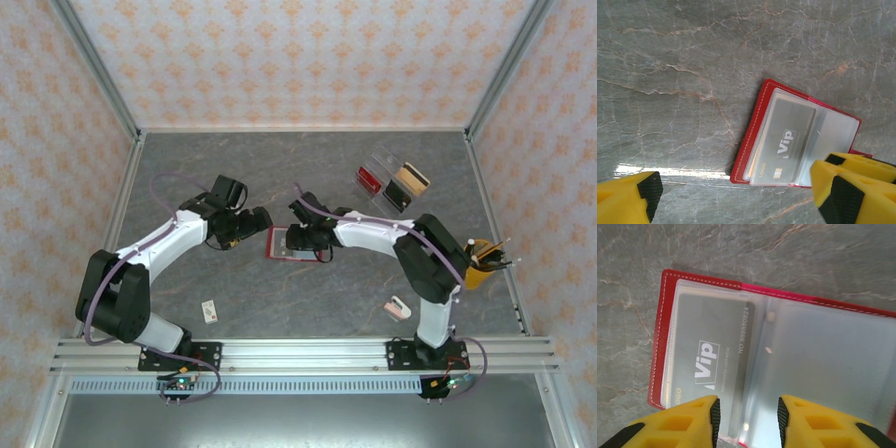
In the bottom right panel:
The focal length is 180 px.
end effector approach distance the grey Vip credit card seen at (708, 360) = 29 mm
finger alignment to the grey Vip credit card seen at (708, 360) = left: 26 mm / up: 7 mm
